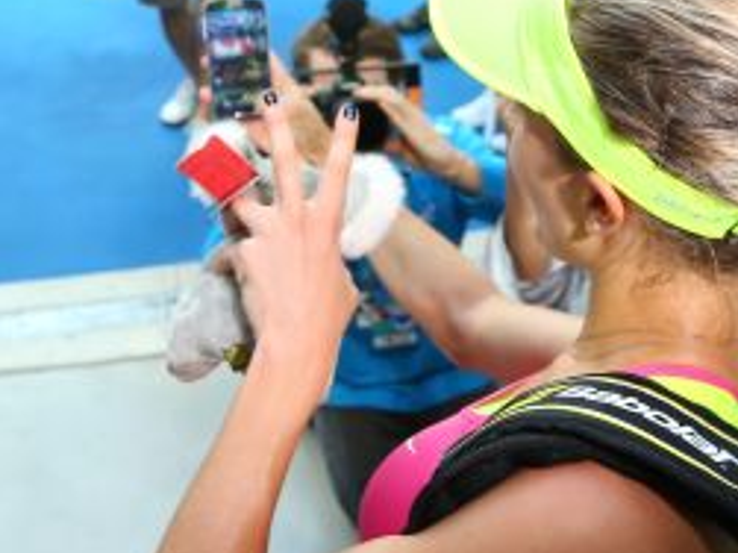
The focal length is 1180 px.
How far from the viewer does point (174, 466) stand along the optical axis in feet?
9.76

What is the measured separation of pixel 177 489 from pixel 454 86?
253 centimetres

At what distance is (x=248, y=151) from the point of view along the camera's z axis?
1497 millimetres

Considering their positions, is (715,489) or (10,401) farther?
(10,401)

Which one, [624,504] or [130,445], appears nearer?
[624,504]

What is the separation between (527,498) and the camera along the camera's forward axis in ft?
3.04

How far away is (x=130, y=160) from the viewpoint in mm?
4363

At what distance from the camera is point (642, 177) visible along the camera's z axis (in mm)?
1081

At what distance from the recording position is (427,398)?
8.18 feet

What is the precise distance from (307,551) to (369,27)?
1.22 metres

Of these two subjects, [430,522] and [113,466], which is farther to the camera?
[113,466]

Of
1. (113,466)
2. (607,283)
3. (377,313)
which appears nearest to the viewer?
(607,283)

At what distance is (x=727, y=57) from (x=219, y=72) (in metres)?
0.88

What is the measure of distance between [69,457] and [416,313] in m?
1.57

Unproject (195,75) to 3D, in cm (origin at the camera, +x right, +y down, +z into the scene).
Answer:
(-67, -78, 446)

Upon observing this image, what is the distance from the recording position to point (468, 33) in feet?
3.96

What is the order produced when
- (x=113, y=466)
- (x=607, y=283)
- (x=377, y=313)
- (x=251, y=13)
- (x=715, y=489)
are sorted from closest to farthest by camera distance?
(x=715, y=489), (x=607, y=283), (x=251, y=13), (x=377, y=313), (x=113, y=466)

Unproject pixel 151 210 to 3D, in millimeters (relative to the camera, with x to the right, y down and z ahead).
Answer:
(-768, -235, 4108)

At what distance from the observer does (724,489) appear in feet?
2.94

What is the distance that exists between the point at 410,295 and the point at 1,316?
2150 millimetres

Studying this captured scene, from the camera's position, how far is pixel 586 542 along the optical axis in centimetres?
91

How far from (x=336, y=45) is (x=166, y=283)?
124 cm

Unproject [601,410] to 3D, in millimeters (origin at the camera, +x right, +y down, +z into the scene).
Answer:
(181, 102, 947)
